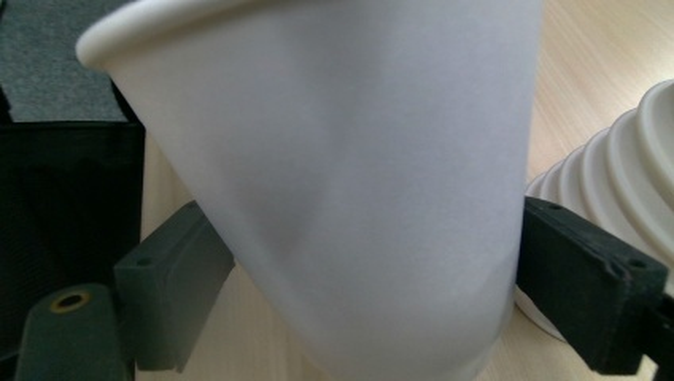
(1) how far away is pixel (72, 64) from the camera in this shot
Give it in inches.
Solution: Approximately 41.1 inches.
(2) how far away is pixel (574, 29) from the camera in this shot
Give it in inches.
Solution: Approximately 12.9 inches.
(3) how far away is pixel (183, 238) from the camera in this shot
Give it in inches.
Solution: Approximately 2.9 inches.
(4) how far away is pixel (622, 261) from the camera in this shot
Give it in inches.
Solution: Approximately 2.5 inches.
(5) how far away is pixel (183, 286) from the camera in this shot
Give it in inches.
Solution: Approximately 2.8 inches.
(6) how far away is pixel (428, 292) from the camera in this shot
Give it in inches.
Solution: Approximately 2.6 inches.
